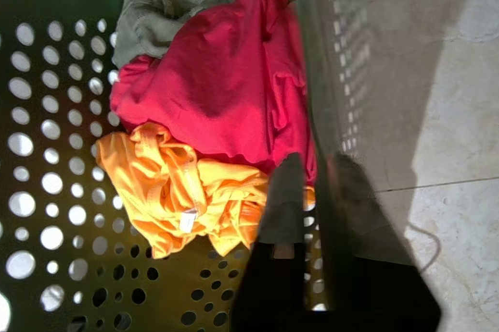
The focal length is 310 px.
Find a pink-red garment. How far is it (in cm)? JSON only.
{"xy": [223, 90], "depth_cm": 29.8}
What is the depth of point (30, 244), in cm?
24.7
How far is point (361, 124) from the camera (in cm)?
42.9
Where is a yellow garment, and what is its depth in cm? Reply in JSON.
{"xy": [167, 183], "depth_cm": 31.7}
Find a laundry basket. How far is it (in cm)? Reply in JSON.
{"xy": [88, 289], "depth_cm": 28.1}
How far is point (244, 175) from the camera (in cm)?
30.8
